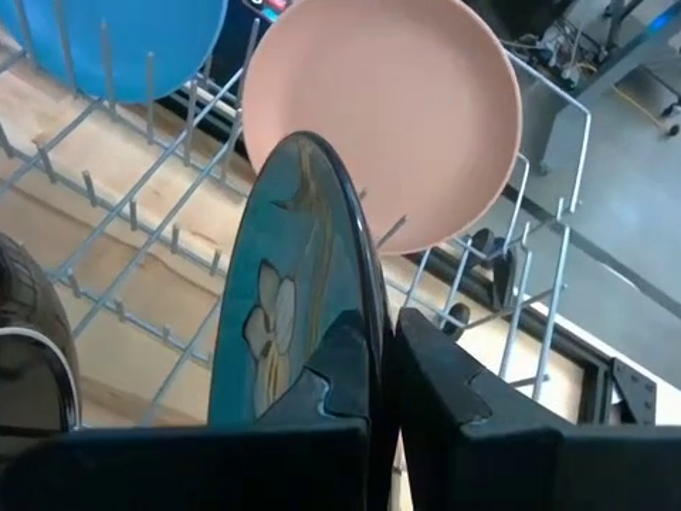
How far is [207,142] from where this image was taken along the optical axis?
1.387 ft

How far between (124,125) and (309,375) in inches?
15.75

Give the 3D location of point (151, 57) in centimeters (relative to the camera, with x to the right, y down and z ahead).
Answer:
(-13.4, -14.0, 32.7)

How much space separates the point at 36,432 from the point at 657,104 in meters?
2.927

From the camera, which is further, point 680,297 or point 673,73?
point 673,73

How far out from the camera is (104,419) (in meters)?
0.318

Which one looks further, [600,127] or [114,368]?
[600,127]

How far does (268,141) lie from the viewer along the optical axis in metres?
0.354

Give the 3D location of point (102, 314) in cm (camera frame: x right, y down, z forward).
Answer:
(-17.4, 4.3, 34.2)

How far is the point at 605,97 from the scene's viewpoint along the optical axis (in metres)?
2.231

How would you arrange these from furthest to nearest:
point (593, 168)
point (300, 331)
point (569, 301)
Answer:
point (593, 168)
point (569, 301)
point (300, 331)

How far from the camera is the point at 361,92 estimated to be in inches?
12.89

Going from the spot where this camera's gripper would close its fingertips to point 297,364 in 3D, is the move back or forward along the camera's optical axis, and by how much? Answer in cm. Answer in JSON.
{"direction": "forward", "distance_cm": 4.0}

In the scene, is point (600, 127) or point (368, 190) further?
point (600, 127)

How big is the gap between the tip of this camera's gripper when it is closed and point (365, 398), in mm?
44

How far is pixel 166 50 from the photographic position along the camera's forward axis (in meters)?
0.330

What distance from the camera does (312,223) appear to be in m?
0.142

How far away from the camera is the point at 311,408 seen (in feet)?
0.206

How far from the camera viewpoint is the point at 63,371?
0.739 ft

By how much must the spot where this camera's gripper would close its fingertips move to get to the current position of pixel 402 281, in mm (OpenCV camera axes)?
(45, 7, 326)

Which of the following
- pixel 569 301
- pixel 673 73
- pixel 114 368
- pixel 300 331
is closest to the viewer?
pixel 300 331

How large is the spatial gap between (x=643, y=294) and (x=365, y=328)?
2107 mm

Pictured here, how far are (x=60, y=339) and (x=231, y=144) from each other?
0.715 ft

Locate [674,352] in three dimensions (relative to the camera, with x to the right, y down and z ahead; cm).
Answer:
(130.5, 38.0, 174.7)

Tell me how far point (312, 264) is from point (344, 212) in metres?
0.028

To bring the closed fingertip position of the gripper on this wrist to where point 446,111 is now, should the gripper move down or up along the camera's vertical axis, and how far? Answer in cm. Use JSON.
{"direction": "up", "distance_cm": 12.0}

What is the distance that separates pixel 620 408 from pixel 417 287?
0.829ft
